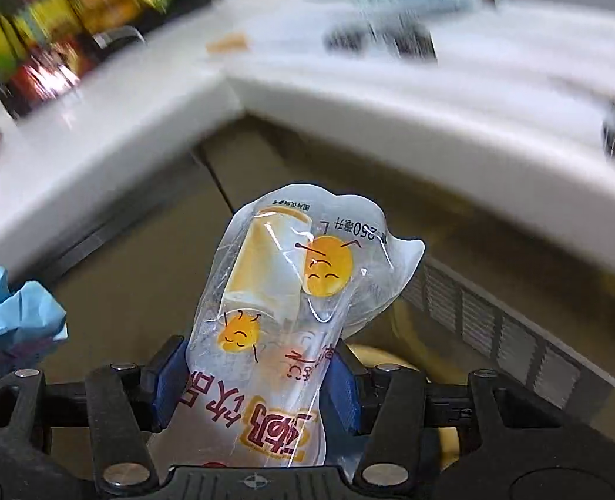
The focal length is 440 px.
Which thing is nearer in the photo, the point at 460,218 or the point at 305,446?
the point at 305,446

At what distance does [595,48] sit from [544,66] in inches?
1.87

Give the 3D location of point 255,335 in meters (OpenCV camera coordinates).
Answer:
(-0.016, 0.026, 0.132)

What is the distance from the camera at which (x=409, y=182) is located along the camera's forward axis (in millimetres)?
266

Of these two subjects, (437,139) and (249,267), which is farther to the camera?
(437,139)

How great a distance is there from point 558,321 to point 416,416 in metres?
0.186

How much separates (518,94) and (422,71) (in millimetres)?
54

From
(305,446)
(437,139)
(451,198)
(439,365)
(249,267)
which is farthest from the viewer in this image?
(439,365)

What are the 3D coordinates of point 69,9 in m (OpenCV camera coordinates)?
(-0.371, -0.388, 0.552)

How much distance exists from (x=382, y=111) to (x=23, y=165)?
0.362 meters

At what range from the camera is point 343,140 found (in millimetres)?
256

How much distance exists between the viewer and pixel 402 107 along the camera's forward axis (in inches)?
7.88

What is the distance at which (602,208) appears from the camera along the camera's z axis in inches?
5.26

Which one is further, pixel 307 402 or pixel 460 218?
pixel 460 218

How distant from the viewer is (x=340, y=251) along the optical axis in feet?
0.497

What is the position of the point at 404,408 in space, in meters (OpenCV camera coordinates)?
(0.019, 0.030, 0.080)

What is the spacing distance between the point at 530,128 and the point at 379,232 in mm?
77

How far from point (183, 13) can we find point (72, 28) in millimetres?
192

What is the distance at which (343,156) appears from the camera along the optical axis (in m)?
0.315

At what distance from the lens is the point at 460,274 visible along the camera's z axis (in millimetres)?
280

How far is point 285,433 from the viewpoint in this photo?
4.66 inches

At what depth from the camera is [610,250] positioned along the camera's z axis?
14.0cm

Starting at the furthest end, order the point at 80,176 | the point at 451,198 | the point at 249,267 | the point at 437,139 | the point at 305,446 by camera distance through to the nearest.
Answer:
the point at 80,176
the point at 451,198
the point at 437,139
the point at 249,267
the point at 305,446
